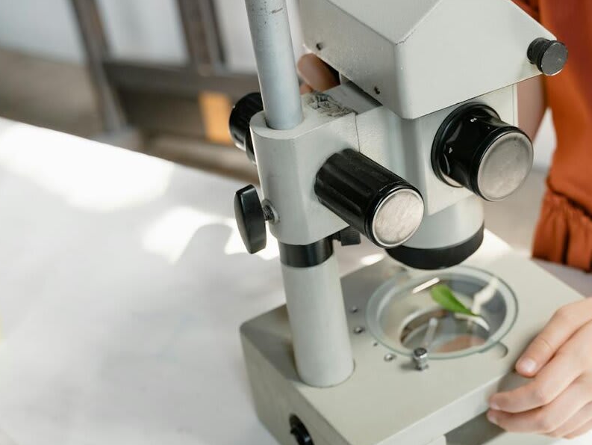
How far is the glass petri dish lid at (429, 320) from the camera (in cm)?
74.4
